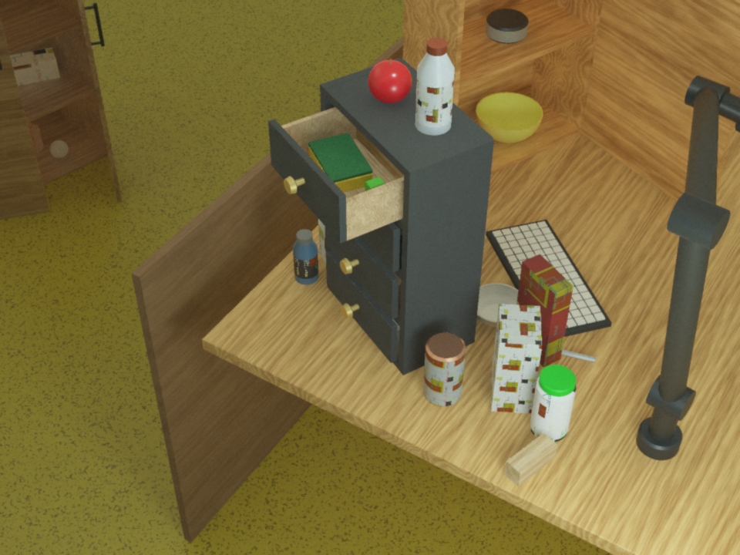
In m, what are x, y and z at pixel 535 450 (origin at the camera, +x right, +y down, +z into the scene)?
(0.265, 0.278, 1.794)

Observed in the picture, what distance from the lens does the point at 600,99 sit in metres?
2.367

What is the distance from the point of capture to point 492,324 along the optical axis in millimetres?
2009

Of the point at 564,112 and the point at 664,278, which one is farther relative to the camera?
the point at 564,112

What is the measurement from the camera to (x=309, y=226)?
2.488m

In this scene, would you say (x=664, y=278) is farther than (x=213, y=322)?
No

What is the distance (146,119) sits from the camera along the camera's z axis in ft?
12.389

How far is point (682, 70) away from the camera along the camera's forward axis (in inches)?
84.14

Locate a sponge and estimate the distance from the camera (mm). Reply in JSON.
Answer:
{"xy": [341, 161], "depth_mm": 1789}

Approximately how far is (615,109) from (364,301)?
759 millimetres

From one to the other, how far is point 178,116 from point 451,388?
7.221ft

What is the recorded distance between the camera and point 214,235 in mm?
2158

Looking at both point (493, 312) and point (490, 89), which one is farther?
point (490, 89)

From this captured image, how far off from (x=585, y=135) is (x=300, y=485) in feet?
3.485

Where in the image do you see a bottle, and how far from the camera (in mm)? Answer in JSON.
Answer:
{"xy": [305, 258], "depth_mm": 2077}

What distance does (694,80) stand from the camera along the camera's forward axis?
1.940 meters

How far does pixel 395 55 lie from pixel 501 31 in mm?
372

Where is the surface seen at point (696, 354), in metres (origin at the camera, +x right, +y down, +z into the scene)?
(0.582, 0.138, 1.995)

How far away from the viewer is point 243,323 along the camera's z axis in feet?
6.726
